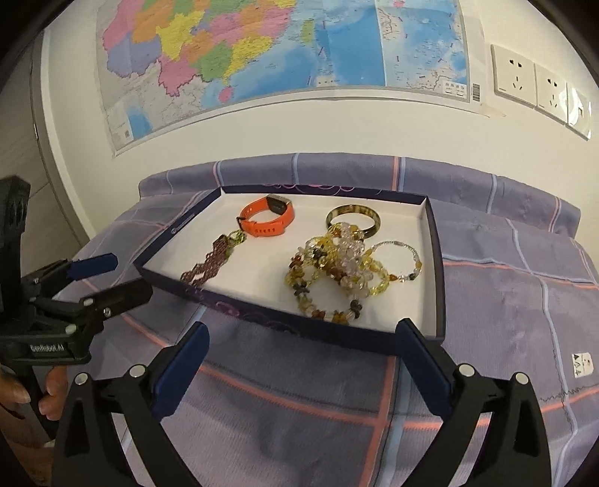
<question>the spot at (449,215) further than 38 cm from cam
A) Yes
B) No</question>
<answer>B</answer>
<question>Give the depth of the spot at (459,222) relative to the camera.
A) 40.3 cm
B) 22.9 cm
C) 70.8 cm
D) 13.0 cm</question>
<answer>B</answer>
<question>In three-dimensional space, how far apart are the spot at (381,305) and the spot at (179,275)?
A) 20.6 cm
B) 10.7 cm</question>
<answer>A</answer>
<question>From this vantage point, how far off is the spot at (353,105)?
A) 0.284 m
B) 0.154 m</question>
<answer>A</answer>
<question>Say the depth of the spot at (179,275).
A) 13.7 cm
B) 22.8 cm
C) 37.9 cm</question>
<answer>B</answer>
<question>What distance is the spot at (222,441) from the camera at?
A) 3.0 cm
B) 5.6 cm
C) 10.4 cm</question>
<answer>C</answer>
